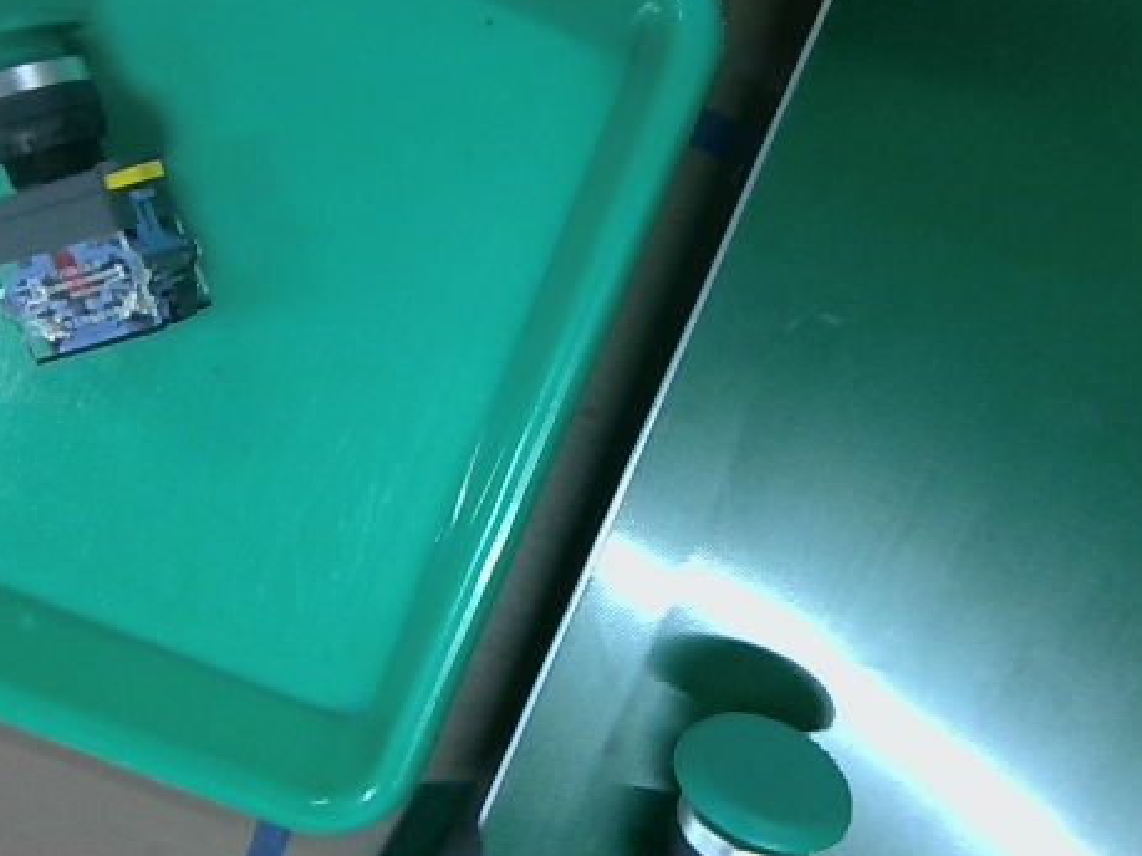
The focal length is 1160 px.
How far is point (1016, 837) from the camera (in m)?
0.263
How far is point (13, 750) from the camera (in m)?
0.328
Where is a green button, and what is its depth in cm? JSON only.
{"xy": [760, 782], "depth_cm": 24.3}
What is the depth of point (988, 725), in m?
0.257
